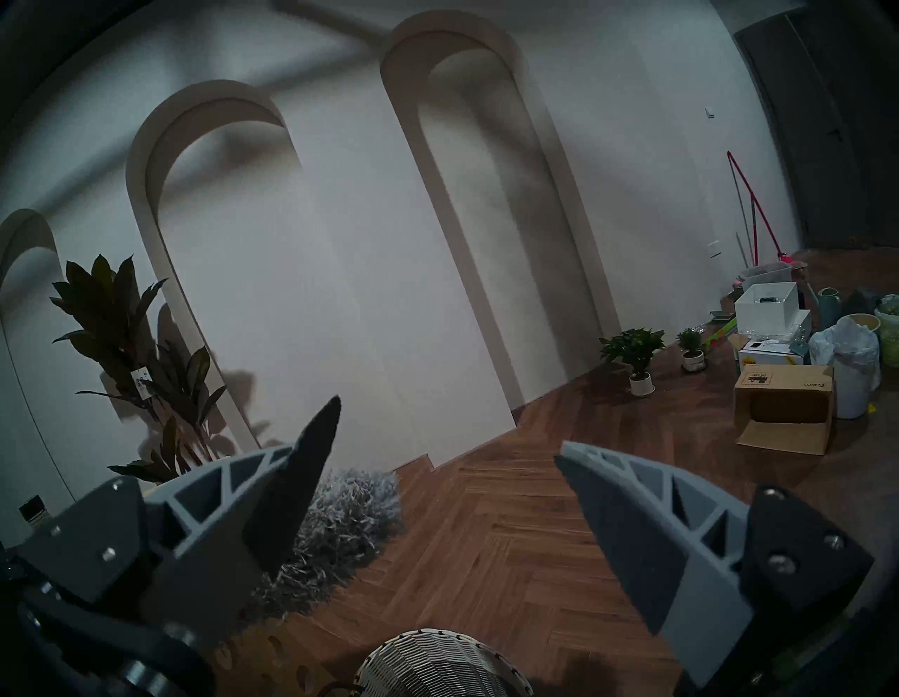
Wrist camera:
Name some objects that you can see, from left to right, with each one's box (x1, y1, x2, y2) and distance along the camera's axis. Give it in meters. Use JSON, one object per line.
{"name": "tall dark leafy plant", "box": [51, 255, 225, 482], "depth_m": 1.114}
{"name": "white wicker basket", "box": [355, 628, 534, 697], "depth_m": 0.581}
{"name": "potted green plant", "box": [600, 328, 665, 396], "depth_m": 1.633}
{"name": "potted green plant", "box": [677, 328, 706, 372], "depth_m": 1.582}
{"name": "white box", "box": [734, 282, 799, 337], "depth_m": 1.205}
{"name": "white box", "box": [739, 340, 805, 369], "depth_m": 1.130}

